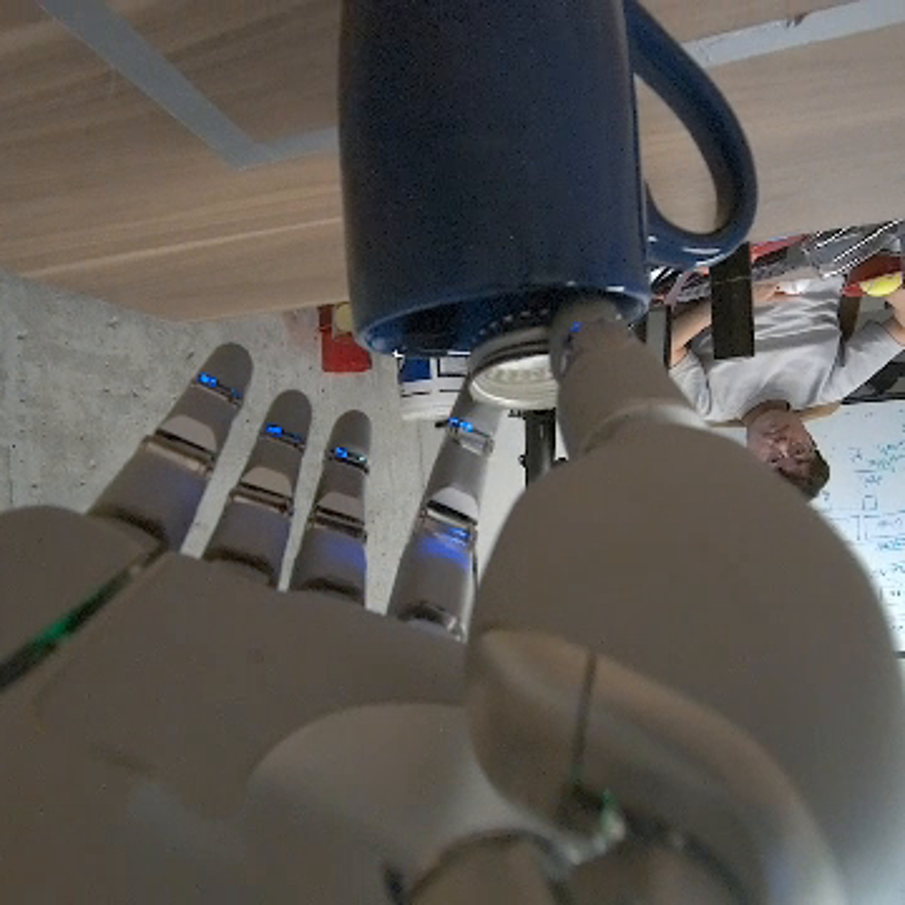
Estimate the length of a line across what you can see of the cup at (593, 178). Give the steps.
True span: about 11.5 cm
Edges: (343, 178), (755, 178)
Span in pixels = 755 - 343 = 412 px
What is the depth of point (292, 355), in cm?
81.2
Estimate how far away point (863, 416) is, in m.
1.812
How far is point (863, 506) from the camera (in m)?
1.824
